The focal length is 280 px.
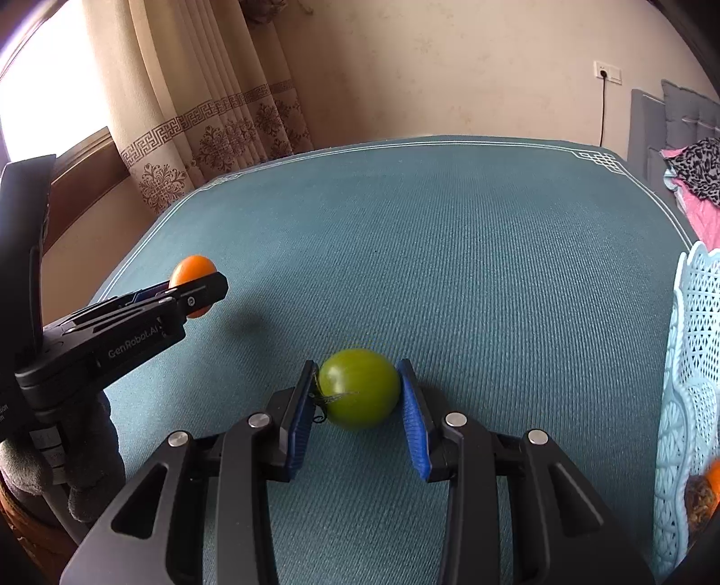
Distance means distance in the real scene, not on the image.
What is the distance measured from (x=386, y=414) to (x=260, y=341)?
9.9 centimetres

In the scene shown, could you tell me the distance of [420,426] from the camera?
2.91 inches

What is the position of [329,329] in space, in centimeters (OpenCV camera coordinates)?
(-1.6, 1.9, 16.2)

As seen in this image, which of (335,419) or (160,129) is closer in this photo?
(335,419)

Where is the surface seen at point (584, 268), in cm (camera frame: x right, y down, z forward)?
(15.5, -2.0, 14.2)

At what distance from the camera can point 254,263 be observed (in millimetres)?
227

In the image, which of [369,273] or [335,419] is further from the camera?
[369,273]

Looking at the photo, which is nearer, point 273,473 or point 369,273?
point 273,473

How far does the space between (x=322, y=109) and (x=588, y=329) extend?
54.88 inches

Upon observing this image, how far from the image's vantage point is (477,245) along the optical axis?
0.593ft

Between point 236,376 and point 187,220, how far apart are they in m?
0.305

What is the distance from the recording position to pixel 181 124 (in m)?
0.510

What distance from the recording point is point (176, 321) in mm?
97

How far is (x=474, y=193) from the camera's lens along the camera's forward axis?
226 millimetres

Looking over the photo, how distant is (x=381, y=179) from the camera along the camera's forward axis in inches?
11.05

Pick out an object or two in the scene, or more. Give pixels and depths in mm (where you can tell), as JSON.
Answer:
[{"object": "light blue lattice basket", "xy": [693, 360]}, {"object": "green tomato", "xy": [360, 388], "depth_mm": 97}, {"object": "orange tomato", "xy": [193, 267], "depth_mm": 160}]

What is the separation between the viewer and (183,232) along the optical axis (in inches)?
12.53
